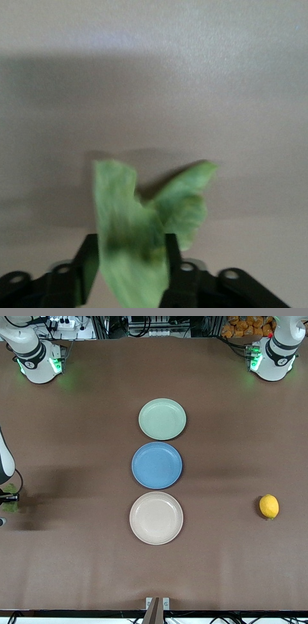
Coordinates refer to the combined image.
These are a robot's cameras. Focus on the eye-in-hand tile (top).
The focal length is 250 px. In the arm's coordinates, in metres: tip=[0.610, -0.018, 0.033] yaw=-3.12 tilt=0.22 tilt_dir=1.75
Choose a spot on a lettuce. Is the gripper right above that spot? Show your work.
Lettuce: pixel (139, 224)
Where the gripper would land: (131, 245)
Offset right in the image ≈ 0.005 m
Offset up in the image ≈ 0.017 m
Image right, in the arm's axes = (cos(yaw), sin(yaw)) = (cos(-3.12), sin(-3.12)) = (-1.000, -0.022)
Image up, in the arm's axes = (-sin(yaw), cos(yaw)) = (0.022, -1.000)
Move = offset right × image right + offset up × image up = 0.005 × (-1.000, -0.022) + 0.017 × (0.022, -1.000) = (-0.005, -0.017) m
Goal = tip + move = (0.610, -0.018) + (-0.005, -0.017) = (0.605, -0.035) m
Distance to move = √((-0.005)² + (-0.017)²) = 0.018 m
Lined up (within 0.02 m)? 0.018 < 0.02, so yes
